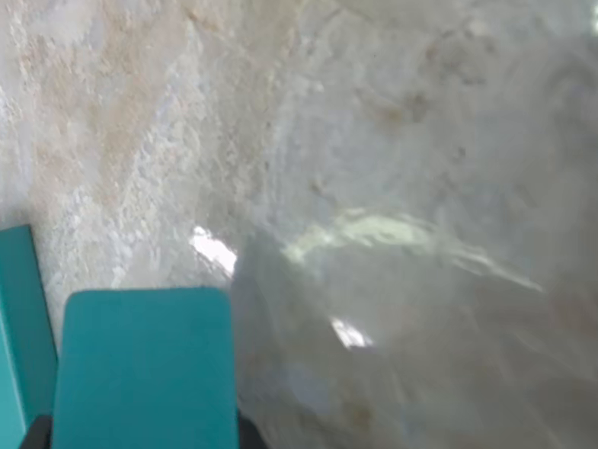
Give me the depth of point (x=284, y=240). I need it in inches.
4.1 in.
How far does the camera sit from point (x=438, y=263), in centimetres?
9.3 cm.
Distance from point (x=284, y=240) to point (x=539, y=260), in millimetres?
40 mm.
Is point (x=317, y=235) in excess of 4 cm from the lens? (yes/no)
Yes.
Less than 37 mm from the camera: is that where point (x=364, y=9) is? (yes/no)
No.
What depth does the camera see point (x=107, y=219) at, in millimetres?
123 mm.
